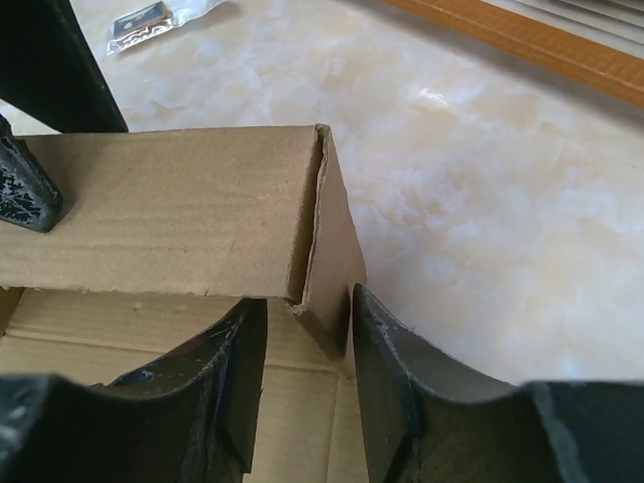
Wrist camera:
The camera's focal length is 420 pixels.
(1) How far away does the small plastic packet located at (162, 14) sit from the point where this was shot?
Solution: Roughly 29.7 centimetres from the viewpoint.
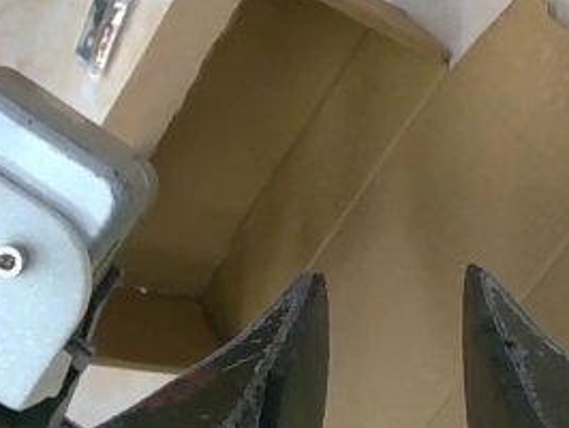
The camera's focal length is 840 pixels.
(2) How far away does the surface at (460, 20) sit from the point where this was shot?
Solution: Roughly 34.2 centimetres from the viewpoint.
